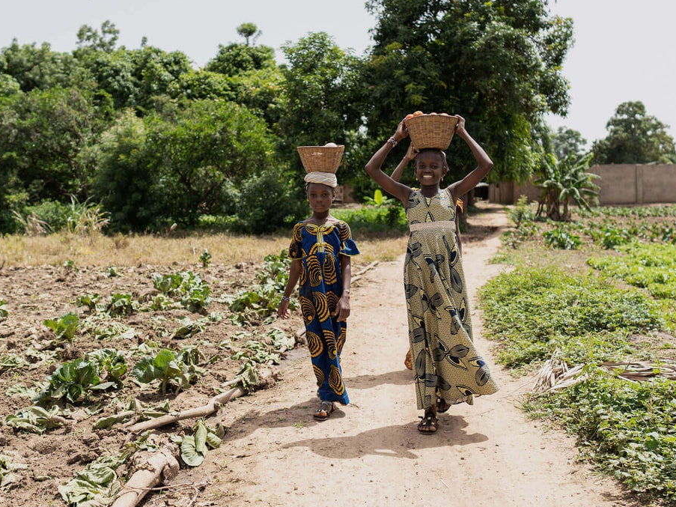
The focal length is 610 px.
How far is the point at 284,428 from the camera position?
186 inches

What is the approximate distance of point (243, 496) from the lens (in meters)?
3.69

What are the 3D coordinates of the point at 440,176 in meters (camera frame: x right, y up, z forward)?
(0.76, 0.58, 4.52)

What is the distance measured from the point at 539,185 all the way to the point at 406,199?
20.2 m

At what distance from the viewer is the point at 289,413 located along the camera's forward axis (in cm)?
508

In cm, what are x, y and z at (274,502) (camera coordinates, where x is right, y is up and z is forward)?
(-37, -144, 359)

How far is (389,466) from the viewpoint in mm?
4026

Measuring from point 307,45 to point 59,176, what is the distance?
11.8 metres

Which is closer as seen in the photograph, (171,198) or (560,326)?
(560,326)

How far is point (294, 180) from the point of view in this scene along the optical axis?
21.1 m

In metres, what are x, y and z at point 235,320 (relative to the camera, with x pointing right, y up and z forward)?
(-1.31, -0.85, 7.85)

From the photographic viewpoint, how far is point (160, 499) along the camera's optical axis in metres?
3.72

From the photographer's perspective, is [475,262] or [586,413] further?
[475,262]

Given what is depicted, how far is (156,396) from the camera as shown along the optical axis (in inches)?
214

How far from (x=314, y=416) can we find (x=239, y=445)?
679mm

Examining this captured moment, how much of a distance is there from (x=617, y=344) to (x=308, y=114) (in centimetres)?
1551

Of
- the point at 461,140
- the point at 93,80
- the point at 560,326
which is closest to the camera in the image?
the point at 560,326

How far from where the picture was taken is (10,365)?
19.8 feet

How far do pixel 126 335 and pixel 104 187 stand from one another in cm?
1651

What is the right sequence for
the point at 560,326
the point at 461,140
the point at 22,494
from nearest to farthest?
the point at 22,494
the point at 560,326
the point at 461,140

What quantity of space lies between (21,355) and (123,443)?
2.67 metres

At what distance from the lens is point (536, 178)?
2381 centimetres

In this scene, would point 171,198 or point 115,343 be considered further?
point 171,198
